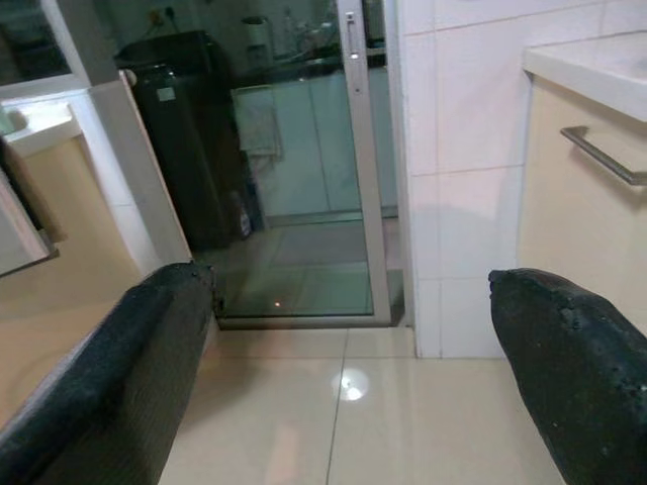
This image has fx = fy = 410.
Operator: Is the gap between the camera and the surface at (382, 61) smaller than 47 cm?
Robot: No
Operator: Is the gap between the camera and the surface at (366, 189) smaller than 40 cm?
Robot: No
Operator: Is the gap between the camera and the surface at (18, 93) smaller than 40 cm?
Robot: No
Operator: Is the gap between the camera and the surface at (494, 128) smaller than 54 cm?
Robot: No
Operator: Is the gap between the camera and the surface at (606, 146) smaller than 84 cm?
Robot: Yes
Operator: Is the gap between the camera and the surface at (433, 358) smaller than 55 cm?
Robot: No
